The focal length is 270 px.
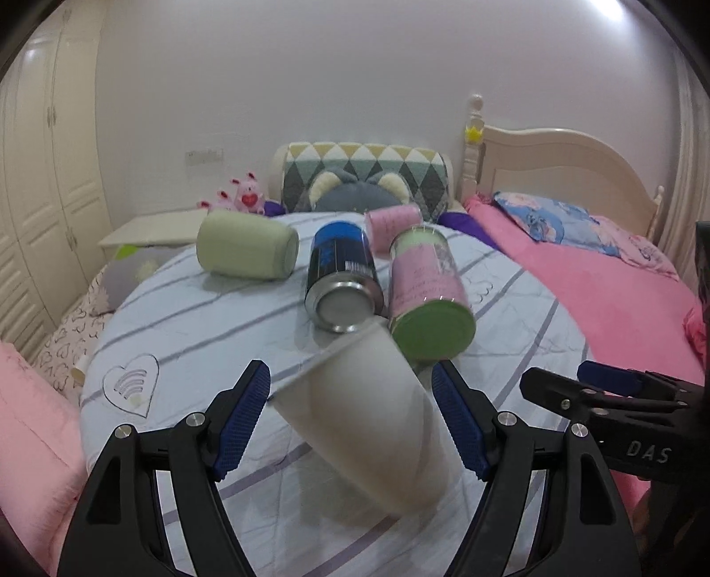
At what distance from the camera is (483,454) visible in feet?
0.20

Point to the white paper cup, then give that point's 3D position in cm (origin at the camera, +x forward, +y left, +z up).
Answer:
(368, 421), at (10.5, -0.8, -5.4)

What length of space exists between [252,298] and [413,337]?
16.8 cm

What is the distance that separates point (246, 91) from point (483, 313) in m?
1.32

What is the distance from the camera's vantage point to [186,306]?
25.2 cm

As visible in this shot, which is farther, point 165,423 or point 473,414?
point 165,423

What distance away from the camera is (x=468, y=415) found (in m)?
0.07

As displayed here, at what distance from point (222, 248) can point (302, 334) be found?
13.2 centimetres

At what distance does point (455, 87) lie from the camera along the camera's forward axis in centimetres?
87.8

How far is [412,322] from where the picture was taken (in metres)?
0.18

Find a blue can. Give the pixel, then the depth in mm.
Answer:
(341, 275), 208 mm

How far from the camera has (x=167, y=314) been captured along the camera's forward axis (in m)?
0.24

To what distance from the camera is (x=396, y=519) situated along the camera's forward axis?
108mm

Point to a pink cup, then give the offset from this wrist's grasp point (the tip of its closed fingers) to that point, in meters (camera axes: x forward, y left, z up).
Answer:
[392,222], offset (0.205, -0.055, 0.123)

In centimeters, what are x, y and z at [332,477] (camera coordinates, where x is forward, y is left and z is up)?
(13.1, 1.0, -10.7)

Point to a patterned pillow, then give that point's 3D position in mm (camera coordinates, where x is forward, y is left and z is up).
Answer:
[361,166], at (981, -48, 486)

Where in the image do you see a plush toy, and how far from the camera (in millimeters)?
[355, 195], 892 millimeters

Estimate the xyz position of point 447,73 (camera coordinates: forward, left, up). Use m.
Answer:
(0.846, -0.422, 0.942)

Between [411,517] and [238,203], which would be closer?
[411,517]

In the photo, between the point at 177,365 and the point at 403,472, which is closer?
the point at 403,472

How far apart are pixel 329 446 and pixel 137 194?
1864 mm

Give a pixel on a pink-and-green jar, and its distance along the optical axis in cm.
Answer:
(425, 293), 18.3 cm

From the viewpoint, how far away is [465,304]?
0.18 meters
